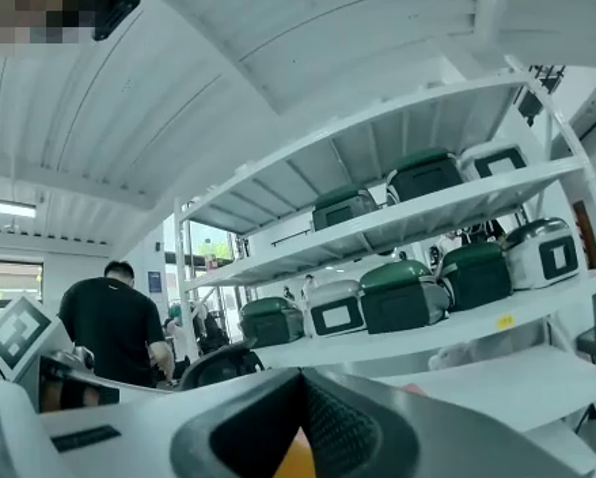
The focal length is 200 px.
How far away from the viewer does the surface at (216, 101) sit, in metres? 1.485 metres
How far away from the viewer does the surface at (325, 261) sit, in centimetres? 127.0 centimetres
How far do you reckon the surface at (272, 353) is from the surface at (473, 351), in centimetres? 109.7 centimetres
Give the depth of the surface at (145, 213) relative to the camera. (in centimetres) 239.9 centimetres
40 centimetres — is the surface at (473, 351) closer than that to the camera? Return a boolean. false
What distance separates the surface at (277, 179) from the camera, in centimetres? 106.6 centimetres
